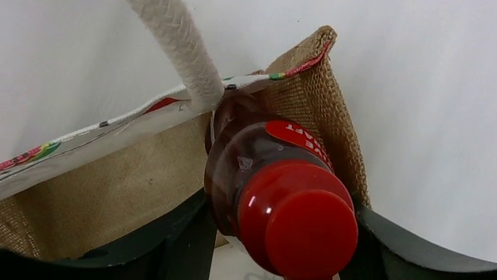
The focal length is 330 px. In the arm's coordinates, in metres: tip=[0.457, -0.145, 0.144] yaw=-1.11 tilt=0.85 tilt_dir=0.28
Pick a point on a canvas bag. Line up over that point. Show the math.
Canvas bag: pixel (93, 184)
Where the gripper would land: (271, 193)
Gap right in the picture ≈ -0.115 m
Gap up in the picture ≈ -0.010 m, ignoring height (the point only appears above the landing spot because of the viewpoint)
Picture right, in the arm's axes = (cos(yaw), sin(yaw)) = (cos(-1.11), sin(-1.11)) = (0.445, -0.896)
Picture up, in the arm's axes = (-sin(yaw), cos(yaw)) = (0.896, 0.445)
Move = gap right · picture right + gap up · picture up = -0.115 · (0.445, -0.896) + (-0.010) · (0.896, 0.445) = (-0.060, 0.099) m
New position = tip + move = (0.457, -0.145) + (-0.060, 0.099) = (0.397, -0.046) m
Distance to move = √((-0.060)² + 0.099²) = 0.116 m
Already lined up (within 0.02 m)? 0.116 ≥ 0.02, so no
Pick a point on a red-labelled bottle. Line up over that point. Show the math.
Red-labelled bottle: pixel (277, 197)
Where the gripper would land: (271, 193)
Gap right in the picture ≈ -0.012 m
Gap up in the picture ≈ 0.010 m
Picture right, in the arm's axes = (cos(yaw), sin(yaw)) = (cos(-1.11), sin(-1.11)) = (0.445, -0.896)
Picture up, in the arm's axes = (-sin(yaw), cos(yaw)) = (0.896, 0.445)
Move = gap right · picture right + gap up · picture up = -0.012 · (0.445, -0.896) + 0.010 · (0.896, 0.445) = (0.004, 0.015) m
New position = tip + move = (0.457, -0.145) + (0.004, 0.015) = (0.461, -0.130) m
Distance to move = √(0.004² + 0.015²) = 0.016 m
Already lined up (within 0.02 m)? 0.016 < 0.02, so yes
